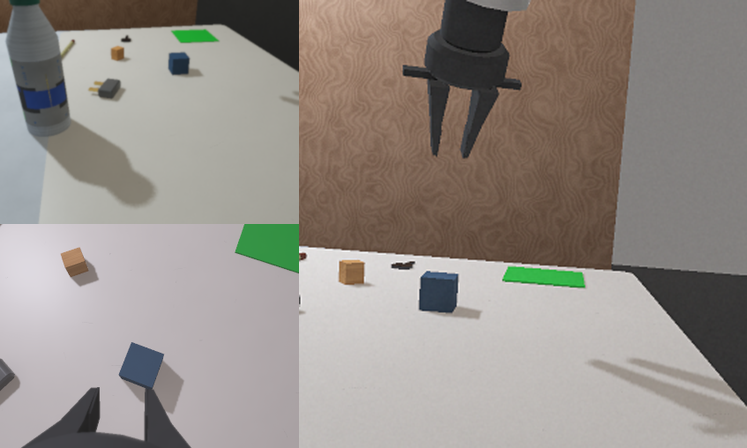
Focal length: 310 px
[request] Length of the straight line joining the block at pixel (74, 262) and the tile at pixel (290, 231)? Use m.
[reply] approximately 0.236m
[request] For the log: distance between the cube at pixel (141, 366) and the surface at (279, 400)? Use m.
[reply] approximately 0.134m
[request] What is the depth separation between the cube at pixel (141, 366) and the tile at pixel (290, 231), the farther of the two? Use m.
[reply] approximately 0.066m
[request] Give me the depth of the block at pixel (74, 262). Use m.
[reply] approximately 0.306m
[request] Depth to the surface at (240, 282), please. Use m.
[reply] approximately 0.327m
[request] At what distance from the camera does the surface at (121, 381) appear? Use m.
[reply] approximately 0.301m
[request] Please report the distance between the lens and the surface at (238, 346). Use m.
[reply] approximately 0.310m
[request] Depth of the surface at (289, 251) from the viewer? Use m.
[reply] approximately 0.333m
